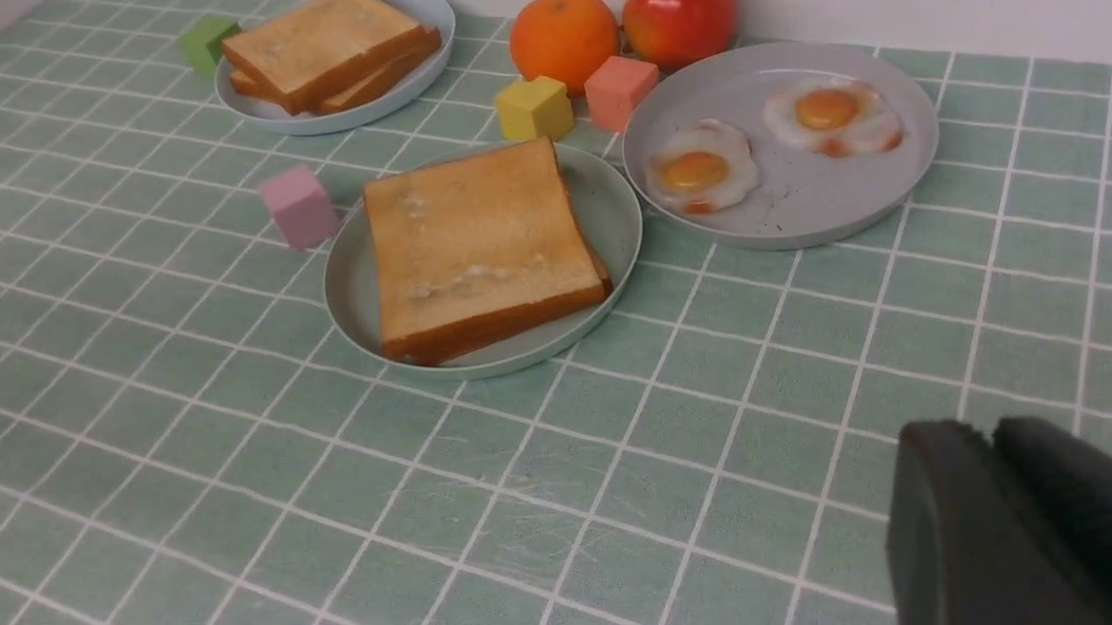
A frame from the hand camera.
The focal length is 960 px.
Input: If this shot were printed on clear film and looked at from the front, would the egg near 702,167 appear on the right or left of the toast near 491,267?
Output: right
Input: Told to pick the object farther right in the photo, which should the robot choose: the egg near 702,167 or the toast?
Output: the egg
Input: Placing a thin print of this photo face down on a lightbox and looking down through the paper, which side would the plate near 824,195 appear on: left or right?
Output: left
